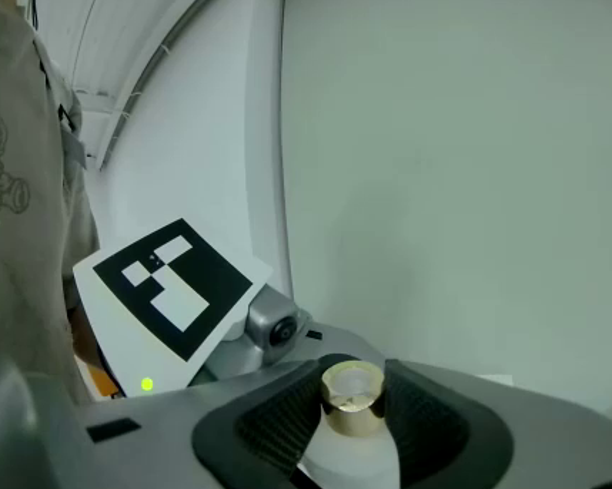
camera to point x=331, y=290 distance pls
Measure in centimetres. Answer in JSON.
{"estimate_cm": 73.2}
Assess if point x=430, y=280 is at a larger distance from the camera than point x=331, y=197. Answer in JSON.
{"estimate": false}
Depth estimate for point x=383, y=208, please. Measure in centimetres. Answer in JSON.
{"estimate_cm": 60.2}
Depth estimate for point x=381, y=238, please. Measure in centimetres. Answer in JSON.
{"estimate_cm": 61.3}
